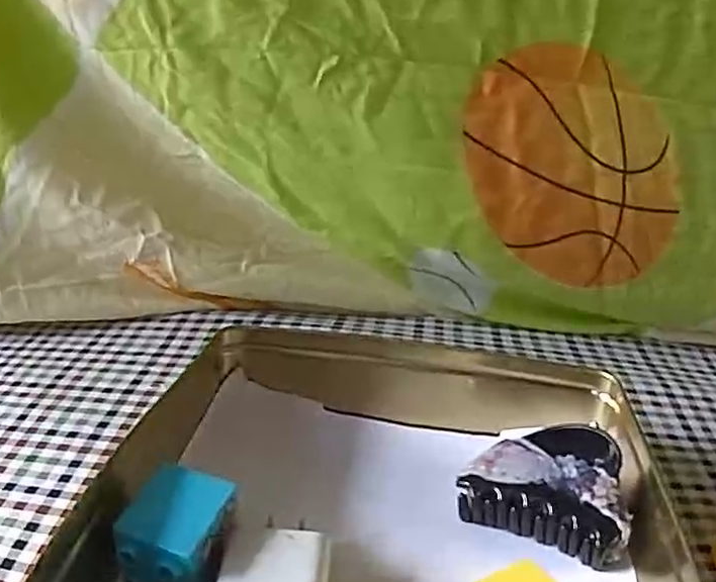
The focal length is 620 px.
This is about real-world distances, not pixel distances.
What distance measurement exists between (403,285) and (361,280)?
29 millimetres

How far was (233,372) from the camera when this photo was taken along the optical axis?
0.309m

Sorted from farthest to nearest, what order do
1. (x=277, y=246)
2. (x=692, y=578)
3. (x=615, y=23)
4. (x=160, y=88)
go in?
(x=277, y=246), (x=160, y=88), (x=615, y=23), (x=692, y=578)

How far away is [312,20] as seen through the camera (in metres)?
0.343

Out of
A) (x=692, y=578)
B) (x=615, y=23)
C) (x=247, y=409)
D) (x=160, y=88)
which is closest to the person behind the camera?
(x=692, y=578)

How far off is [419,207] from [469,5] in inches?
5.19

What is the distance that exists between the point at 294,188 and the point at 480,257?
0.128m

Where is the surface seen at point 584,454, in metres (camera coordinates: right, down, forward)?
(0.090, 0.064, 0.229)

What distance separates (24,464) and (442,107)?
0.997 ft

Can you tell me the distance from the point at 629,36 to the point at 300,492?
12.83 inches

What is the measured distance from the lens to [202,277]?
429mm

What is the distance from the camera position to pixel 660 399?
1.169 feet

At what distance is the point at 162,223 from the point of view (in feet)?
1.343

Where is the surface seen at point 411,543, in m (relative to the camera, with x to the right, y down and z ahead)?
(0.020, 0.099, 0.228)

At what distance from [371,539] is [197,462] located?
8.5cm

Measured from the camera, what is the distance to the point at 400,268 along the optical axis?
0.418 meters

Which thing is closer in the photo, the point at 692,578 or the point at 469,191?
the point at 692,578

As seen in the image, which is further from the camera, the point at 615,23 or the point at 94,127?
the point at 94,127

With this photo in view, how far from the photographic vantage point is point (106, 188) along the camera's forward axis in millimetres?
397

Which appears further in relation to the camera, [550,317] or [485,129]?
[550,317]

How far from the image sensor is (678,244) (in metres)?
0.387

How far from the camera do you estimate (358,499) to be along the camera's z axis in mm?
252

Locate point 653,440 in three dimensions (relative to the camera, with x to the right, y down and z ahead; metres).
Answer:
(0.168, 0.081, 0.315)
